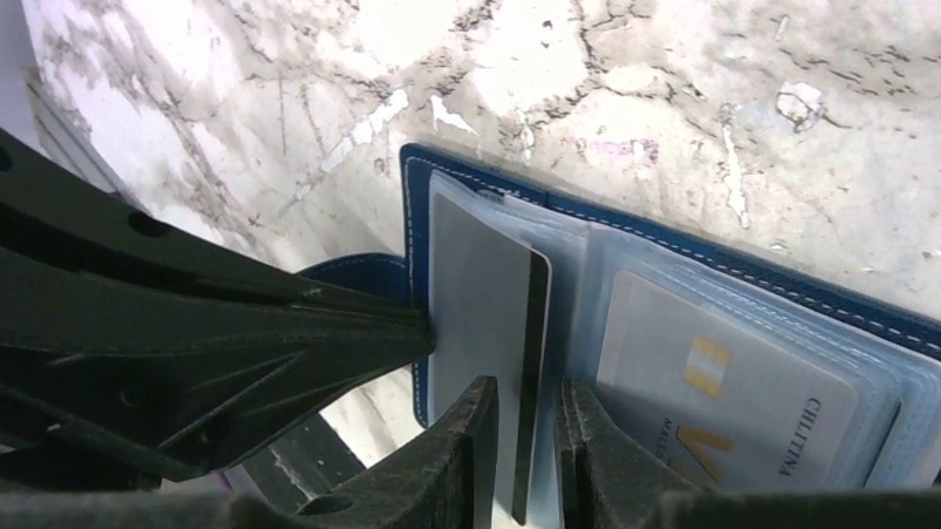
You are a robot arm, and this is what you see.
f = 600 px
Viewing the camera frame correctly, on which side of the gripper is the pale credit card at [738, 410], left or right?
right
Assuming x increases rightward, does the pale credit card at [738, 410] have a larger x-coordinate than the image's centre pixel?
yes
